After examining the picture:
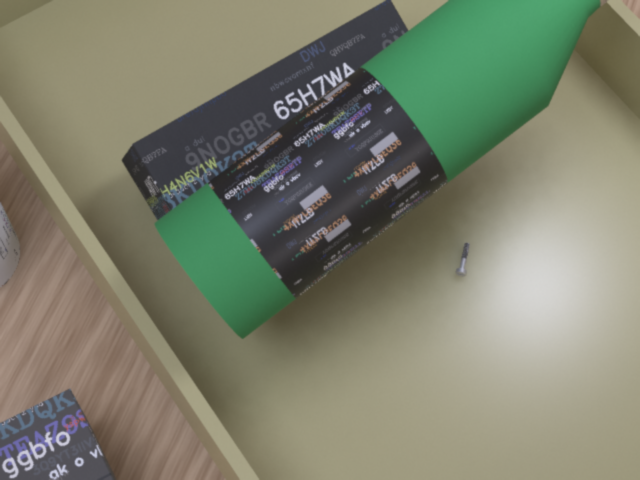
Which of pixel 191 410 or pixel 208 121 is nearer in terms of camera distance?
pixel 191 410

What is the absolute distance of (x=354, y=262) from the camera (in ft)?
2.714

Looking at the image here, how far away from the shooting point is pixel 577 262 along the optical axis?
0.829m

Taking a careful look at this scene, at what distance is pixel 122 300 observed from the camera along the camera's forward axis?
73.6cm

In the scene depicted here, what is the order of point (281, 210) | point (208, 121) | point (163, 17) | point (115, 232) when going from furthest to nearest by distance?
point (163, 17), point (115, 232), point (208, 121), point (281, 210)

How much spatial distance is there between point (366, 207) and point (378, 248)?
0.138 m

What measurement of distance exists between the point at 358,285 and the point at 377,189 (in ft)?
0.457

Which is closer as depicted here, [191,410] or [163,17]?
[191,410]

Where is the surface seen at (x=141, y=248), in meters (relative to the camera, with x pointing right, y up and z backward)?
(-0.123, -0.006, -0.831)

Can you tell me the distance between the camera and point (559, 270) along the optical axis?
82.6 cm

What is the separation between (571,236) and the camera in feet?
2.747

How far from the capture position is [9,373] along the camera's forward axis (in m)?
0.794

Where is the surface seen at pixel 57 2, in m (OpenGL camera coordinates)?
(-0.200, 0.181, -0.920)

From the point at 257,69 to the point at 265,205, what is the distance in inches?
9.17

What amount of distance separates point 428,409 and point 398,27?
25.4 cm

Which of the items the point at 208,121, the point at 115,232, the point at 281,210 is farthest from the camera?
the point at 115,232

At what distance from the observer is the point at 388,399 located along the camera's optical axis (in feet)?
2.576

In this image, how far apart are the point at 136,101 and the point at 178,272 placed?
14.2 cm

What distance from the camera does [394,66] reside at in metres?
0.702

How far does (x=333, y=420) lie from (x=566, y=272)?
19.1 centimetres

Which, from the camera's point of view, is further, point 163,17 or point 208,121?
point 163,17

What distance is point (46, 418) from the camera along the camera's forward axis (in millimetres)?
705

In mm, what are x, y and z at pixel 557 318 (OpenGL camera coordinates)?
(159, -53, -811)
